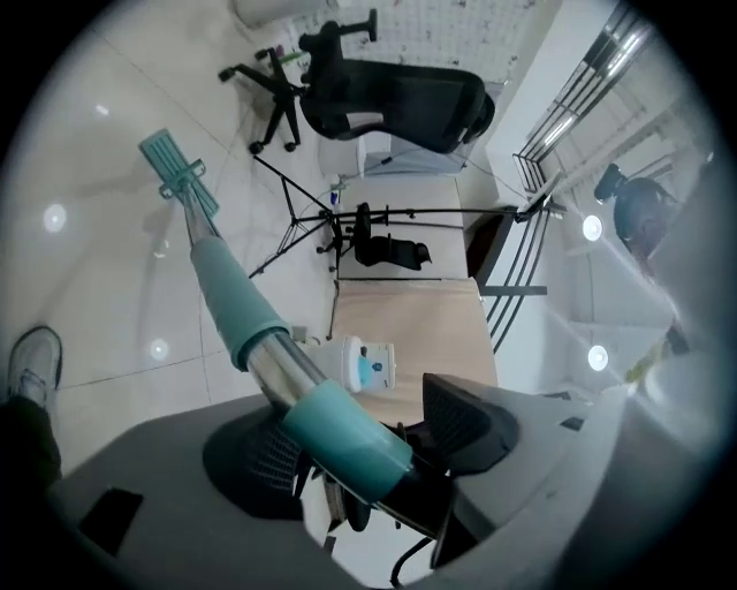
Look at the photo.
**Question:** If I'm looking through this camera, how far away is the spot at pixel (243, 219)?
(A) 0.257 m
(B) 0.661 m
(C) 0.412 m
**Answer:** (B) 0.661 m

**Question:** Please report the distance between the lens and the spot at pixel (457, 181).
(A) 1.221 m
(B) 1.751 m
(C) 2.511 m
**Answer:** (C) 2.511 m

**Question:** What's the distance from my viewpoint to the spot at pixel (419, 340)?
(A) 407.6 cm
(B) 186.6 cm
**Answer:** (B) 186.6 cm

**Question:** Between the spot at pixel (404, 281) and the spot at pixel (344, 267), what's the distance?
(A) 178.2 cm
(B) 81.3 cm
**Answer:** (B) 81.3 cm

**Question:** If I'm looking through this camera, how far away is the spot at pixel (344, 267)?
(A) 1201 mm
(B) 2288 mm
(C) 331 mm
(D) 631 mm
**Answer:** (B) 2288 mm

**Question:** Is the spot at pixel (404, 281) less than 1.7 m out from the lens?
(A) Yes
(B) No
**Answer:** (B) No

